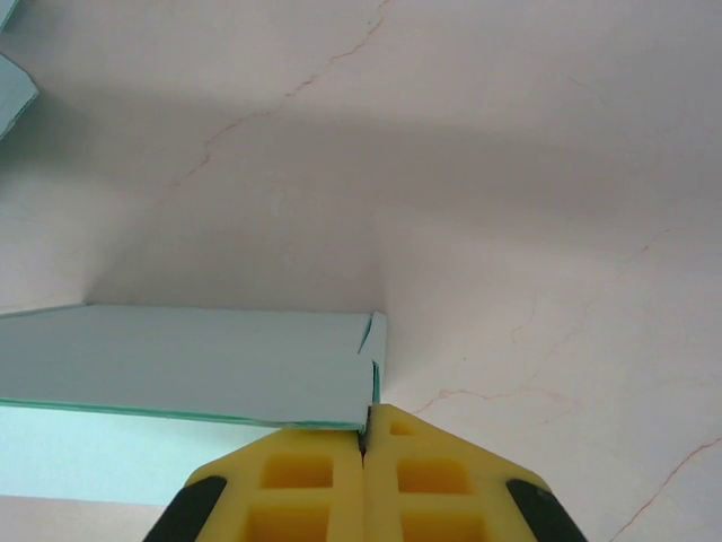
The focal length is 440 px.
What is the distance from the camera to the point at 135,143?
223 millimetres

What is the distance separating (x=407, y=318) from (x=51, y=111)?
21.1cm

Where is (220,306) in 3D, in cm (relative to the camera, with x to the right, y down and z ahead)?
(-6.8, 1.7, 21.9)

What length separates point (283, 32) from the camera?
220 mm

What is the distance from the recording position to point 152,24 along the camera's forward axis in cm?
22.4

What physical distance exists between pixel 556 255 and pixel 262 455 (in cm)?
18.0

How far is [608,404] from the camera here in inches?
8.12

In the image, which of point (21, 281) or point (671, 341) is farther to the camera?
point (21, 281)

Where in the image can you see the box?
[204, 361]

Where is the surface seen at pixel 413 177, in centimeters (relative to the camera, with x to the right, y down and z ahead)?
(2.6, -4.5, 21.4)

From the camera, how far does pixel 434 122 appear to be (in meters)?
0.214

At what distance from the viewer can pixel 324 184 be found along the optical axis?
0.712 ft

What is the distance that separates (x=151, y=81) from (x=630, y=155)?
0.780 ft

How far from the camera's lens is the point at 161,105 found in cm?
22.3

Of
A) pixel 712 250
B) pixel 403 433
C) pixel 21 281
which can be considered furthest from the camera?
pixel 21 281

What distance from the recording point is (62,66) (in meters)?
0.227

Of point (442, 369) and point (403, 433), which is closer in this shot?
point (403, 433)

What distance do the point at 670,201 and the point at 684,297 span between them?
4.5cm
